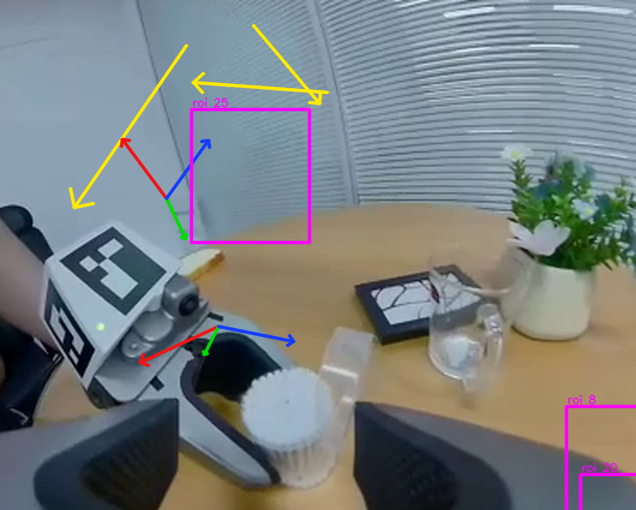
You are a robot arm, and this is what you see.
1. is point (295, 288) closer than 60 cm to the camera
Yes
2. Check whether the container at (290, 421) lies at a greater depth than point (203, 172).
No
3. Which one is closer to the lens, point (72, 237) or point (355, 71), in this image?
point (355, 71)
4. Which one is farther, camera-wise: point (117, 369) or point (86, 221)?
point (86, 221)
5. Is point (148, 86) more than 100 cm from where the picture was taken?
Yes
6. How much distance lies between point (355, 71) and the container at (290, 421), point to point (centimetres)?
103
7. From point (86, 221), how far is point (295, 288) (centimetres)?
144
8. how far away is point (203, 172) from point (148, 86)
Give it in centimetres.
69
